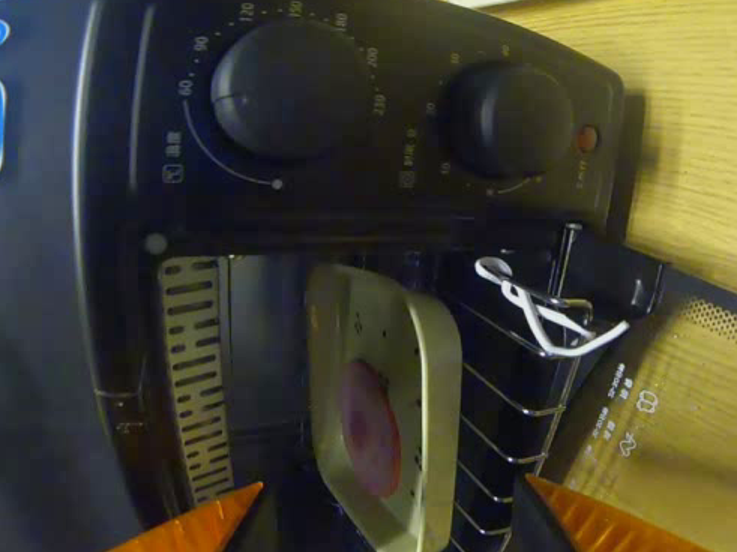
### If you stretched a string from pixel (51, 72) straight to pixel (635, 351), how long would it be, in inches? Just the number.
18

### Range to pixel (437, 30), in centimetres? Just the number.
12

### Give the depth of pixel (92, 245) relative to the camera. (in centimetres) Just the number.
10

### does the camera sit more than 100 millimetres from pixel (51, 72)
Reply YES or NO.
YES.

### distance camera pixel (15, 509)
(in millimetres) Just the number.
433

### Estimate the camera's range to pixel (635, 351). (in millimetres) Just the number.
134

